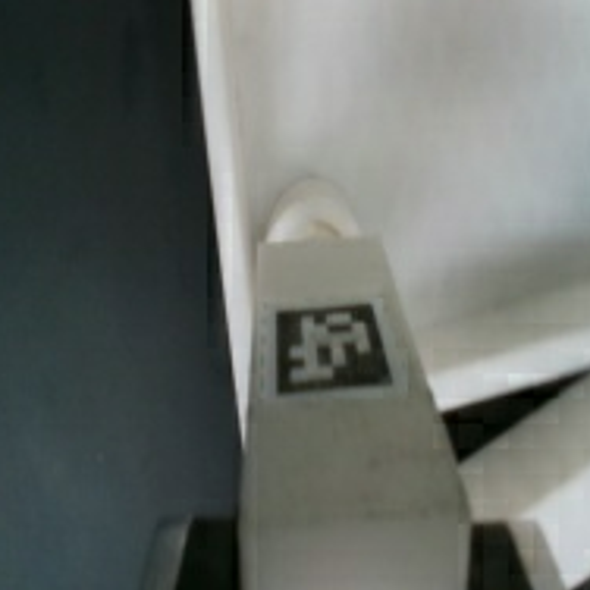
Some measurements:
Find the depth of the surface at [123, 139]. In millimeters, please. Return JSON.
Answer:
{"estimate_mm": 163}
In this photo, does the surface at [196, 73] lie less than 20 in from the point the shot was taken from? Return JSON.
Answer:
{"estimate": true}
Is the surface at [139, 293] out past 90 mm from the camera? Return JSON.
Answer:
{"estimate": true}
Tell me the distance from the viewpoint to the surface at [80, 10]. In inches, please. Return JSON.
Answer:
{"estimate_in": 6.2}
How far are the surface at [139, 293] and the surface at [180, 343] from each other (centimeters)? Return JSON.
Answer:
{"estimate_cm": 1.6}
